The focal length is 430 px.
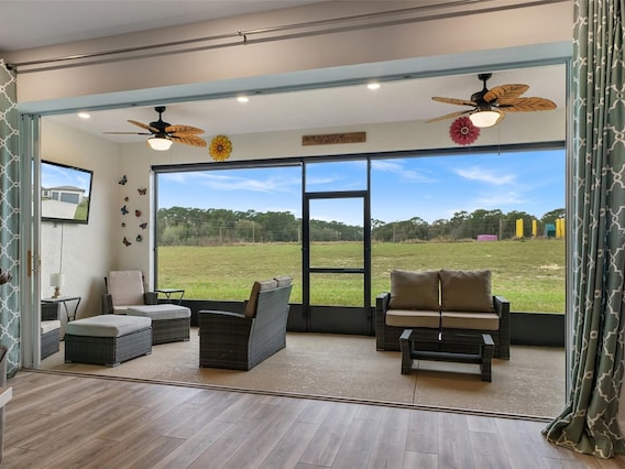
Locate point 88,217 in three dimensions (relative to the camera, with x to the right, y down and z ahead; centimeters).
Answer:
(-337, -26, 640)

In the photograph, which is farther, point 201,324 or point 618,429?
point 201,324

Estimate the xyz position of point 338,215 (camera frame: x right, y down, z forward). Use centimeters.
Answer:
(38, -29, 639)

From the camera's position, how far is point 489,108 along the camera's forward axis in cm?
417

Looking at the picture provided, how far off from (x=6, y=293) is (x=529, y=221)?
239 inches

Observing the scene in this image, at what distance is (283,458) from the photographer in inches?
96.1

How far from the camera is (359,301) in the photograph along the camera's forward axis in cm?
623

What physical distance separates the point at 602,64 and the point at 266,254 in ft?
16.6

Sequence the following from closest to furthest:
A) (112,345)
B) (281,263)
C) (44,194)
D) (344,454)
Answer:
1. (344,454)
2. (112,345)
3. (44,194)
4. (281,263)

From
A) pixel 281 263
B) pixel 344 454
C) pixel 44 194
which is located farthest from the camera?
pixel 281 263

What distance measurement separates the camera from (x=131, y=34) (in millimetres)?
3616

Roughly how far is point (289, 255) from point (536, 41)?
14.8 feet

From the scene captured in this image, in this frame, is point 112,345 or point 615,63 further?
point 112,345

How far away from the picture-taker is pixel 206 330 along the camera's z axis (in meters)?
4.39

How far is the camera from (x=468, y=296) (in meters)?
5.28

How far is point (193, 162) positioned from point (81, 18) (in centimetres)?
355

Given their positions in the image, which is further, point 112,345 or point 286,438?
point 112,345

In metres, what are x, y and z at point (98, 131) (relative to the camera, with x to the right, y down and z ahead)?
(-3.20, -1.53, 6.35)

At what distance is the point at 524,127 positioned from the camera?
5682mm

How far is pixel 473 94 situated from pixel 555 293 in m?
2.95

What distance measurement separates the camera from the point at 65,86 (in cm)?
381

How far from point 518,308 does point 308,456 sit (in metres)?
4.22

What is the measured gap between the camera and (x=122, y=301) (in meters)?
6.25
